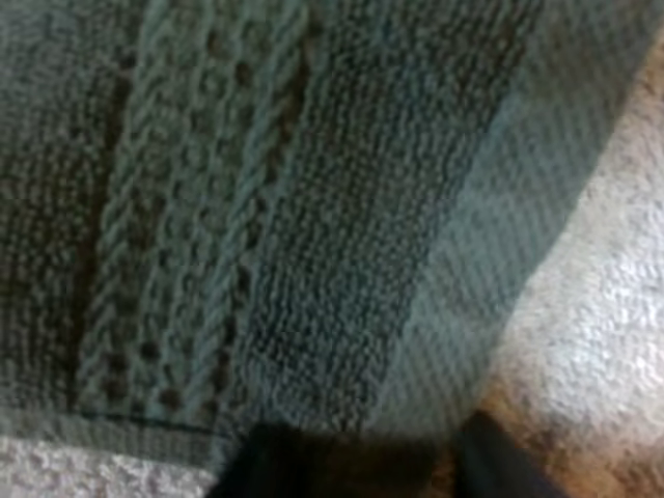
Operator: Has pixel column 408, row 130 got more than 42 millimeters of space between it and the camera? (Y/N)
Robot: Y
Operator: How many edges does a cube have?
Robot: Twelve edges
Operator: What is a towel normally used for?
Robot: Drying things off
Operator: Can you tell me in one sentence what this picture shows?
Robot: A slightly blurry close-up shows a grayish-green cloth with a woven decorative band lying on a light, rough-textured surface, with dark gripper tips at the bottom edge.
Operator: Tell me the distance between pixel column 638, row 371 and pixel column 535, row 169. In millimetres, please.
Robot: 39
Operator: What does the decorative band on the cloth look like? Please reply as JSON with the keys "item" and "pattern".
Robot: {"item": "decorative band on the cloth", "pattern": "braided, rope-like lines with rows of small holes between them"}
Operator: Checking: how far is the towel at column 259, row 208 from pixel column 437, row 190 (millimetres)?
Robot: 27
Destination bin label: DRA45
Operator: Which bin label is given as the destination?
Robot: DRA45
